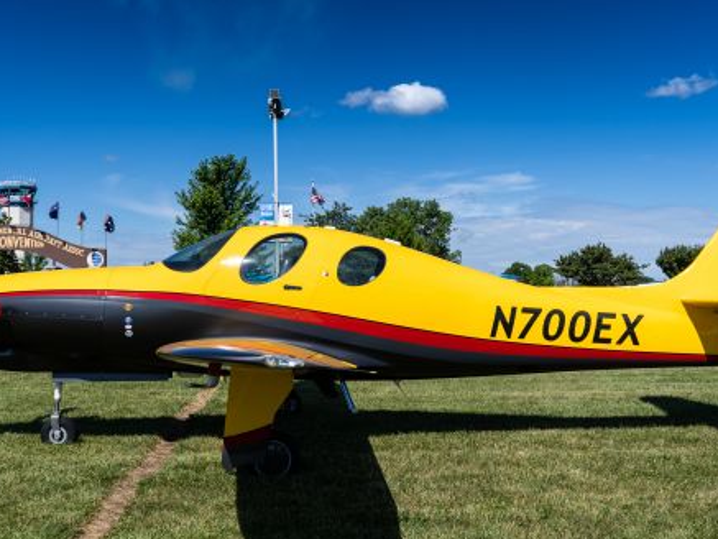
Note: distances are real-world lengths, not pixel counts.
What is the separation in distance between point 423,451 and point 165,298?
357cm

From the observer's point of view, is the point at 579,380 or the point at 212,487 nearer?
the point at 212,487

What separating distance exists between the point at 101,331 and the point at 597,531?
18.5 feet

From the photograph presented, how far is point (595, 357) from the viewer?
8105 mm

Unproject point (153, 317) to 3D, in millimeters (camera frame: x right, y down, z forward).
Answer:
(-2363, 559, 7364)

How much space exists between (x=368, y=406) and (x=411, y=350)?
3.36 metres

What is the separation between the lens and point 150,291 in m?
7.39

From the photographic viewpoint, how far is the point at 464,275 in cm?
799

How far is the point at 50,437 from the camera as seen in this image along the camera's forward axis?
26.9ft

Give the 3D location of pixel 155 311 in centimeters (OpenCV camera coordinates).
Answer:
(-234, 48, 736)

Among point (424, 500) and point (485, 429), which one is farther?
point (485, 429)

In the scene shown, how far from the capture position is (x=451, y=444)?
8012 millimetres

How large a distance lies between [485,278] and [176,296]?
382cm

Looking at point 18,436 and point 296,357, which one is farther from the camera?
point 18,436

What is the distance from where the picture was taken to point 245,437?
674 cm

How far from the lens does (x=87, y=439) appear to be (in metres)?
8.50

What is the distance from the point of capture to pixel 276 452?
6.95m

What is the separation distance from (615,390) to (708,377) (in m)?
3.55

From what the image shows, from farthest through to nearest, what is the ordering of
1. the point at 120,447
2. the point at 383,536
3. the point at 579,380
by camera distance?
the point at 579,380, the point at 120,447, the point at 383,536

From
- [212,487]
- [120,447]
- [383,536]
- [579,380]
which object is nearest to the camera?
[383,536]

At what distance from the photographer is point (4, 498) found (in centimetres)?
614

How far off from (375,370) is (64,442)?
4.09 meters

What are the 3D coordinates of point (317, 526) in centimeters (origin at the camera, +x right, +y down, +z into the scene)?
(-35, 220, 542)
